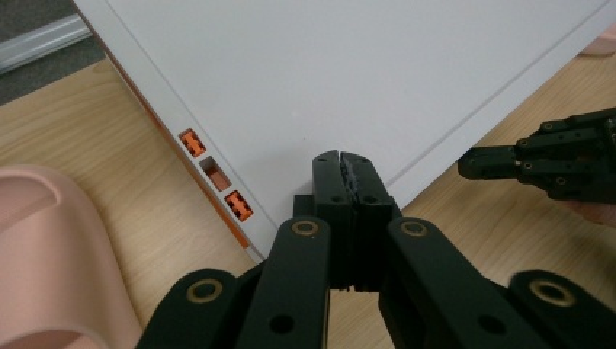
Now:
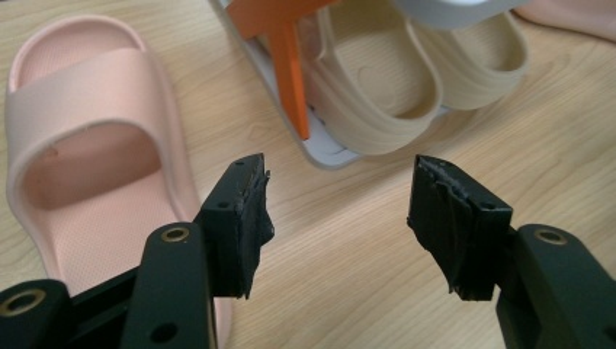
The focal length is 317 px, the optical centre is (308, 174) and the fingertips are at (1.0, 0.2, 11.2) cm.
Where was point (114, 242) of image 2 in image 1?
out of view
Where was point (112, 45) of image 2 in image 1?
[27, 201]
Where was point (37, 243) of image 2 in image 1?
out of view
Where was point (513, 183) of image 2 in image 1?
[470, 238]
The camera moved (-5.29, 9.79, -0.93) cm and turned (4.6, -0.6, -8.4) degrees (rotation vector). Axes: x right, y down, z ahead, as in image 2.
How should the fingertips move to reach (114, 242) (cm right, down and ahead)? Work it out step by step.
In image 1: out of view, so can't triangulate
Estimated depth ≈ 18.8 cm
Right of the camera ≈ -11.7 cm
Down from the camera ≈ 4.0 cm
Offset = (right, down, depth) - fingertips = (-11.7, 4.0, 18.8) - (1.0, 0.2, 11.2) = (-12.7, 3.8, 7.6) cm
Is that point where the fingertips would close? no
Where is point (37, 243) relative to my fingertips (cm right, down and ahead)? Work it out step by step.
In image 1: out of view, so can't triangulate
Estimated depth ≈ 17.5 cm
Right of the camera ≈ -15.2 cm
Down from the camera ≈ 3.9 cm
Offset = (right, down, depth) - fingertips = (-15.2, 3.9, 17.5) - (1.0, 0.2, 11.2) = (-16.2, 3.7, 6.3) cm
Is that point where the fingertips would close? no
